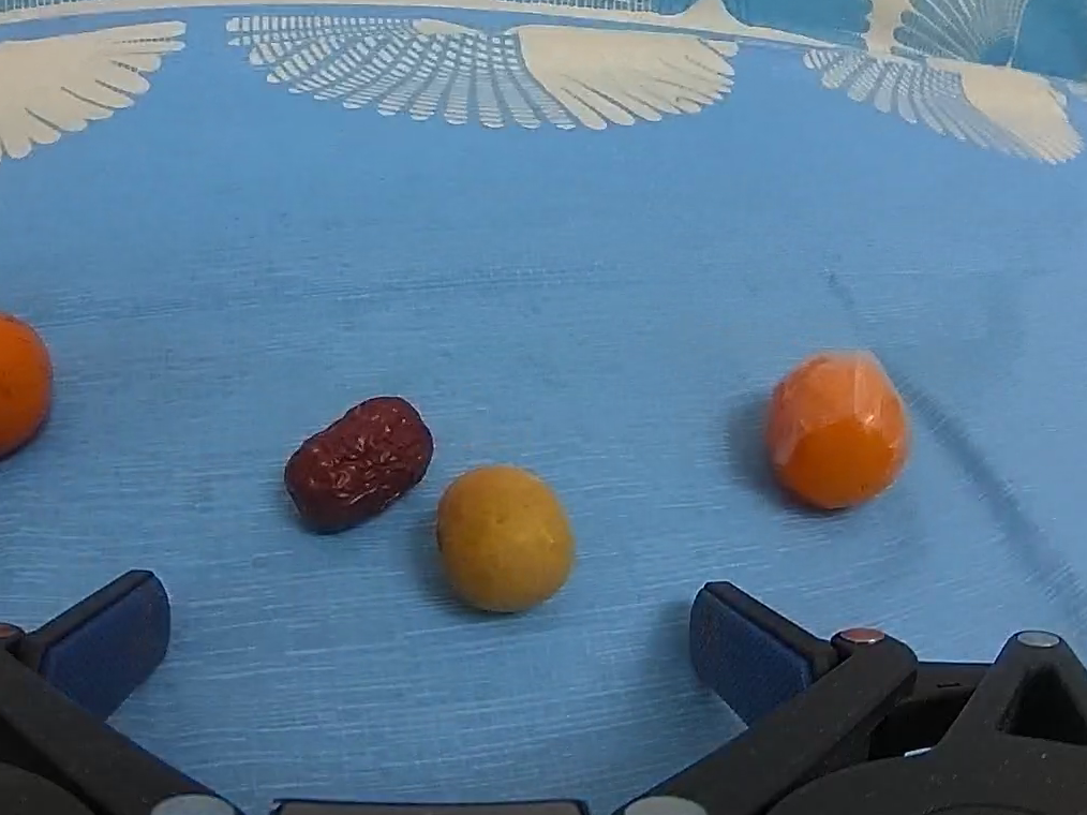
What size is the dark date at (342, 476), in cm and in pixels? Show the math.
True span ≈ 3.2 cm
Edges: (296, 508), (423, 421)
Span in pixels = √((423 - 296)² + (508 - 421)²) = 154 px
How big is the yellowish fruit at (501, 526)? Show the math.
True span ≈ 2.8 cm
Edges: (486, 466), (522, 609)
Span in pixels = √((522 - 486)² + (609 - 466)²) = 147 px
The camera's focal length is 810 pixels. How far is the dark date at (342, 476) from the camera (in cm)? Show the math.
Depth = focal length · true span / span in pixels = 810 · 3.2 / 154 = 16.8 cm
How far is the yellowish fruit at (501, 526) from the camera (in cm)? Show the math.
Depth = focal length · true span / span in pixels = 810 · 2.8 / 147 = 15.4 cm
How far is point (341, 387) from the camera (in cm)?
20.0
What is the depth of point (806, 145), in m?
0.328
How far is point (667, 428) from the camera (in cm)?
19.1
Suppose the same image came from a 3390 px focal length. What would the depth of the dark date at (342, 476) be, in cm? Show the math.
Depth = focal length · true span / span in pixels = 3390 · 3.2 / 154 = 70.4 cm
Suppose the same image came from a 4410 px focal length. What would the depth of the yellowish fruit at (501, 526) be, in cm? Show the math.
Depth = focal length · true span / span in pixels = 4410 · 2.8 / 147 = 84.0 cm
